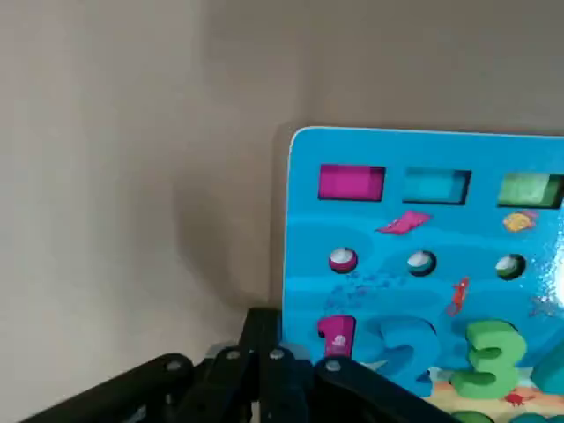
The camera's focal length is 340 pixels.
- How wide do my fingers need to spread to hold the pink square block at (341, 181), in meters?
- I'd say 0.013 m.
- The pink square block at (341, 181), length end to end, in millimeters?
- Roughly 24 mm.
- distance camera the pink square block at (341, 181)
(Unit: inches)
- Close to 5.1 in.
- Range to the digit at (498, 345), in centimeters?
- Roughly 14.1 cm.
